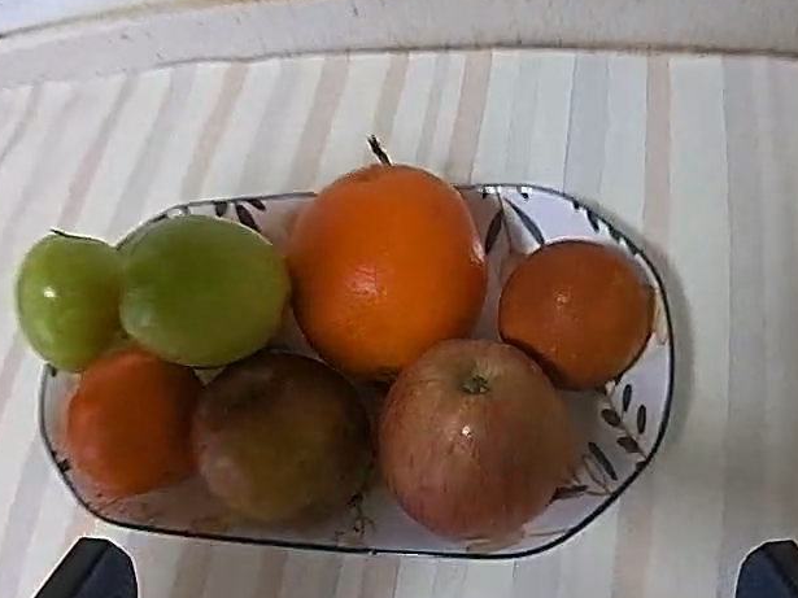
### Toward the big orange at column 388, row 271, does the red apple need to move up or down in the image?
up

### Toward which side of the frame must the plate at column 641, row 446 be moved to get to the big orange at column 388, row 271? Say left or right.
left

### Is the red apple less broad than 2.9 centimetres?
No.

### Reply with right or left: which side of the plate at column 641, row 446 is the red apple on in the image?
left

